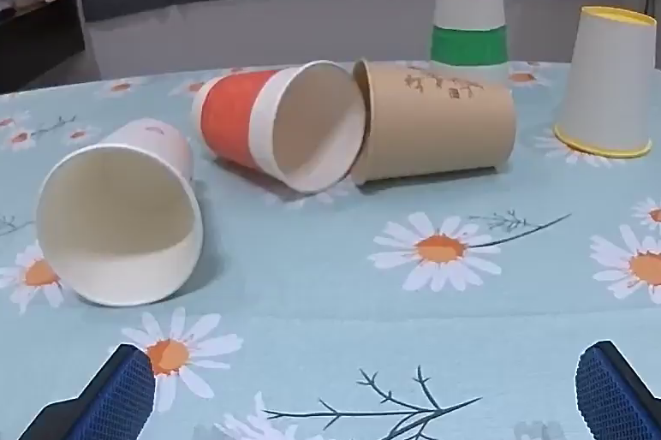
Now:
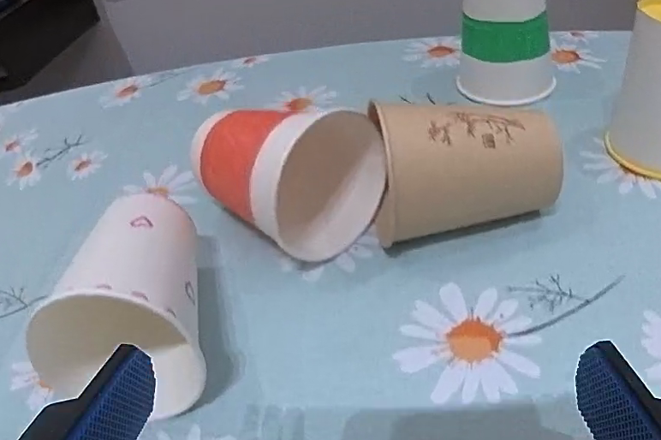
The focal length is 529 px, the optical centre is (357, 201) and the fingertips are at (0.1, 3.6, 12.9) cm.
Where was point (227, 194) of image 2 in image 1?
[225, 135]
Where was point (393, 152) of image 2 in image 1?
[374, 94]
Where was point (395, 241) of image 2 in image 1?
[369, 179]
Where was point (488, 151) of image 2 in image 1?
[453, 101]
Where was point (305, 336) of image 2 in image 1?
[287, 246]
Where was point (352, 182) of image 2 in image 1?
[333, 138]
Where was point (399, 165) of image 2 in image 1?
[379, 105]
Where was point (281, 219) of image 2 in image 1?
[275, 147]
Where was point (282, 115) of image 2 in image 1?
[279, 69]
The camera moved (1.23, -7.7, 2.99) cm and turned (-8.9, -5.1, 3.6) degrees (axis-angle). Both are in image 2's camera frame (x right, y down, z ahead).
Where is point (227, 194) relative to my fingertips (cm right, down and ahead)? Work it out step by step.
Match in image 1: (225, 135)
Lens distortion: small
With the camera's turn undone = (225, 135) rotated by (8.9, 5.1, -3.6) degrees = (264, 58)
Parallax in y = 58 − 194 = -136 px
Pixels from centre = 58 − 201 = -143 px
Depth = (focal length × move down − pixels from centre × move ahead) ÷ parallax = (529 × (-7.7) − (-143) × 2.99) ÷ (-136) = (-4073.3 − (-427.57)) ÷ (-136) = -3645.73 ÷ (-136) = 26.8 cm
Right of the camera = (x − centre x) × depth ÷ focal length = (227 − 357) × 26.8 ÷ 529 = -6.6 cm
Down from the camera = (y − centre y) × depth ÷ focal length = (194 − 201) × 26.8 ÷ 529 = -0.4 cm
From the fingertips = (right, down, depth) − fingertips = (-6.6, -0.4, 26.8) − (0.1, 3.6, 12.9) = (-6.7, -4.0, 13.9) cm
Between the fingers? no
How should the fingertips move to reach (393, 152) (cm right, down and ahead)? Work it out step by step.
Match in image 1: (374, 94)
Lens distortion: small
With the camera's turn undone = (374, 94) rotated by (8.9, 5.1, -3.6) degrees = (414, 1)
Parallax in y = 1 − 152 = -151 px
Pixels from centre = 1 − 201 = -200 px
Depth = (focal length × move down − pixels from centre × move ahead) ÷ parallax = (529 × (-7.7) − (-200) × 2.99) ÷ (-151) = (-4073.3 − (-598)) ÷ (-151) = -3475.3 ÷ (-151) = 23.0 cm
Right of the camera = (x − centre x) × depth ÷ focal length = (393 − 357) × 23.0 ÷ 529 = 1.6 cm
Down from the camera = (y − centre y) × depth ÷ focal length = (152 − 201) × 23.0 ÷ 529 = -2.1 cm
From the fingertips = (right, down, depth) − fingertips = (1.6, -2.1, 23.0) − (0.1, 3.6, 12.9) = (1.5, -5.7, 10.1) cm
Between the fingers? no
